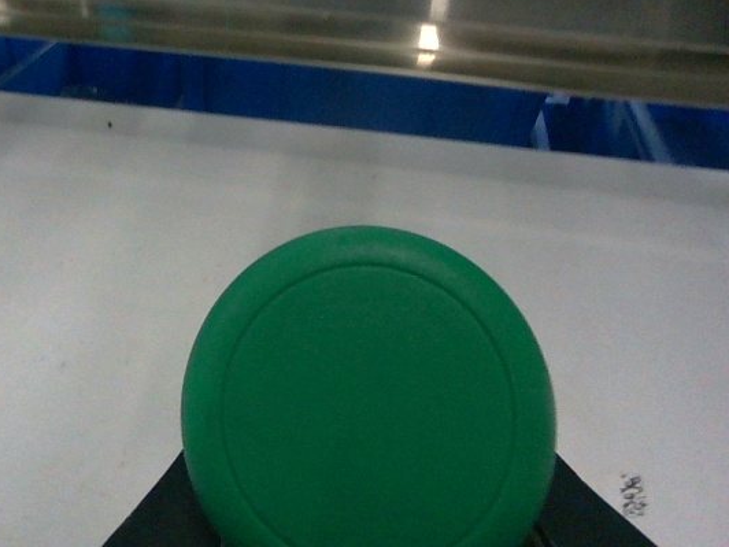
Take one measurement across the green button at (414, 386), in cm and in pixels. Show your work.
Actual size: about 4.4 cm
Opposite edges: (184, 386), (551, 386)
Size in pixels = 551 - 184 = 367 px
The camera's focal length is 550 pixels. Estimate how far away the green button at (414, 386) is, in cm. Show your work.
Depth = focal length * actual size / size in pixels = 550 * 4.4 / 367 = 6.6 cm
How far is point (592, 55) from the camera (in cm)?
30.8
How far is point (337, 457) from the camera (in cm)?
6.2
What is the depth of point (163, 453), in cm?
26.4
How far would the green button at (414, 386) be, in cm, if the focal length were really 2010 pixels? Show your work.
Depth = focal length * actual size / size in pixels = 2010 * 4.4 / 367 = 24.1 cm
